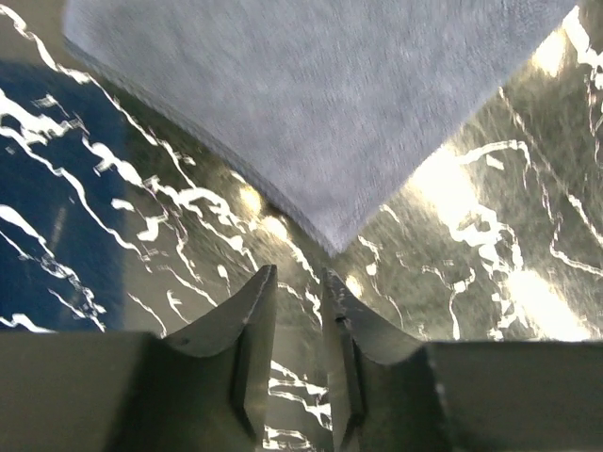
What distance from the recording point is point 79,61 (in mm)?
181

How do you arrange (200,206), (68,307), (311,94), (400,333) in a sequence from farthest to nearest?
(68,307), (200,206), (311,94), (400,333)

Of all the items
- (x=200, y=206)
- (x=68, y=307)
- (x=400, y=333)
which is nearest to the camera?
(x=400, y=333)

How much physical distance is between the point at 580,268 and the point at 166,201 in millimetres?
253

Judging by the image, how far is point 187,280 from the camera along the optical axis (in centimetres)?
22.4

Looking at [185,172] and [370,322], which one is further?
[185,172]

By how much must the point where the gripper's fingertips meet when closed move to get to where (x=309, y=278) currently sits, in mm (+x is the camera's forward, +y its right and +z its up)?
(76, 6, -11)

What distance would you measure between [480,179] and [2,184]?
0.267m

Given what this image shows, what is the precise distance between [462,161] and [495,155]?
0.018 metres

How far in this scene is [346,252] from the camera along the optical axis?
0.719 ft

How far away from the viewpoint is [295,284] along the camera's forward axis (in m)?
0.226

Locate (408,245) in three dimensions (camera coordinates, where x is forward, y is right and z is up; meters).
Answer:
(0.218, 0.063, -0.009)

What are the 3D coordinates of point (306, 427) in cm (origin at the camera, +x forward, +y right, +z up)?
(26.9, 0.3, -14.6)

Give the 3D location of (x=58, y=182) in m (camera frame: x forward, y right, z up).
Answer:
(0.202, -0.136, 0.026)

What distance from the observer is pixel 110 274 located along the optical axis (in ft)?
0.730

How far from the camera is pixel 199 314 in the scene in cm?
9.2

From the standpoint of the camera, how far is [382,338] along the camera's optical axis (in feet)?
0.254

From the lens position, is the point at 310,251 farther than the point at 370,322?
Yes

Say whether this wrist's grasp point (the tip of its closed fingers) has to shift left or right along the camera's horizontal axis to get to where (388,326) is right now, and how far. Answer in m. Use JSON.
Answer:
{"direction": "right", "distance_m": 0.022}

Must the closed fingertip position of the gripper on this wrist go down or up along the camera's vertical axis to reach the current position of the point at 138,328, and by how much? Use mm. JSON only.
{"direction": "down", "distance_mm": 45}

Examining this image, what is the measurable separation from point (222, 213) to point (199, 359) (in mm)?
154

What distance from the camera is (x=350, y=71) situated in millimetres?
179

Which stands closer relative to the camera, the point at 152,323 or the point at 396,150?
the point at 396,150

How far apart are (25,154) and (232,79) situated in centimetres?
12.1

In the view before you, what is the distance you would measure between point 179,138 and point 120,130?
31 mm

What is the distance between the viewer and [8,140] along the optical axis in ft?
0.636

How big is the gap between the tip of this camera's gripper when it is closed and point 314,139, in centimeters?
7.7
